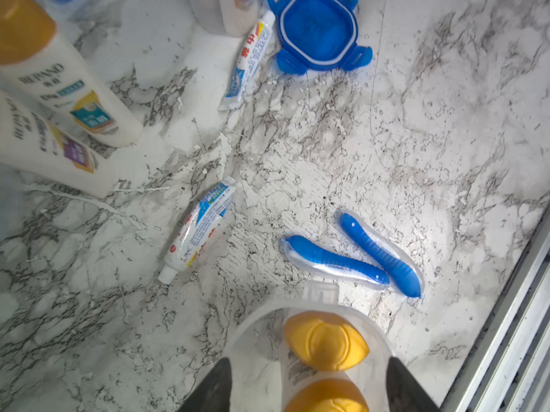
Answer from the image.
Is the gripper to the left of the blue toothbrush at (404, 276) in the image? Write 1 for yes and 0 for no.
1
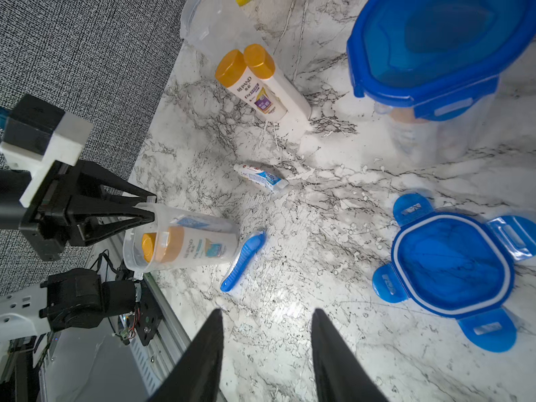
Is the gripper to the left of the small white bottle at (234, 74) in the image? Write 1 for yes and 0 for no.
0
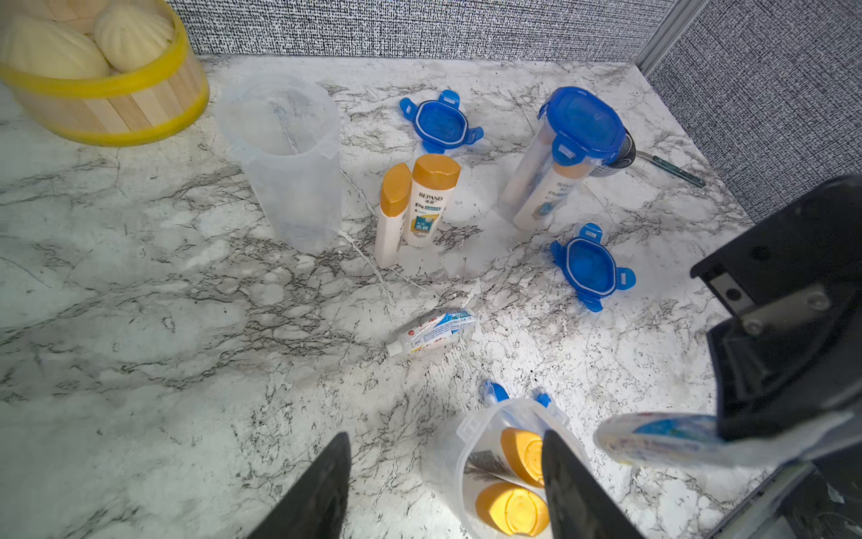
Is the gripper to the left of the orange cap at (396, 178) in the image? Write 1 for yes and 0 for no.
0
